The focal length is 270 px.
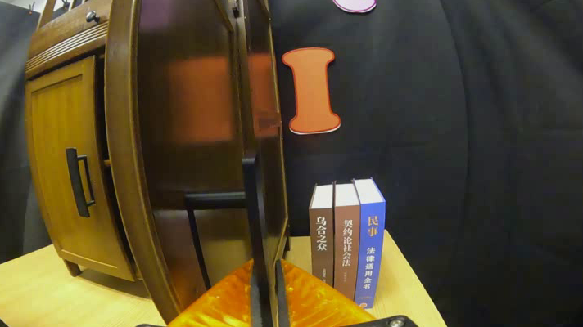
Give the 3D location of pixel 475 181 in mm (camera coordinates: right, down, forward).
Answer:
(696, 93, 808)

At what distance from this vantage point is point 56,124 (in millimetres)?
382

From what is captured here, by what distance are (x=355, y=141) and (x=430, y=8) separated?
65.8 centimetres

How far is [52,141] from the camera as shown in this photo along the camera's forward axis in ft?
1.280

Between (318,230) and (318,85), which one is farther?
(318,85)

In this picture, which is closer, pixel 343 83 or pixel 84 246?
pixel 84 246

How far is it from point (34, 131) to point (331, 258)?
0.719 m

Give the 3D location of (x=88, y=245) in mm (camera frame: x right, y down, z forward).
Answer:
(-456, 234, 443)

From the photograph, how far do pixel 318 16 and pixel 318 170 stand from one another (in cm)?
59.9

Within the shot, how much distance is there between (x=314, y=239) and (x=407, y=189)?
0.568 m

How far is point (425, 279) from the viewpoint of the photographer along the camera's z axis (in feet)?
3.002

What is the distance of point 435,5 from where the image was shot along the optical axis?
71.0 cm

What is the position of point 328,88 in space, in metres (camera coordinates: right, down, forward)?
(0.126, -0.272, 0.816)

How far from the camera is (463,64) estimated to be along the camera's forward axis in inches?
29.09

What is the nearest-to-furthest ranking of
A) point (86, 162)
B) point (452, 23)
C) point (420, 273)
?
1. point (86, 162)
2. point (452, 23)
3. point (420, 273)

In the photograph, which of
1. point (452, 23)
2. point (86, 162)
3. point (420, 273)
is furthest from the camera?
point (420, 273)

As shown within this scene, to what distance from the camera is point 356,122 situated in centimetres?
82.9

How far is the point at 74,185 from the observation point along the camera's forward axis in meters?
0.360

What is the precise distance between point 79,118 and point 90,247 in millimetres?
337

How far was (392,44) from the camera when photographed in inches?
30.20

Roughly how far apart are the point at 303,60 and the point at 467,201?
843 millimetres

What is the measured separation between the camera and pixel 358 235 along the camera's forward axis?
0.414 m

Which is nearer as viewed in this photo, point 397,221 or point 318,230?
point 318,230
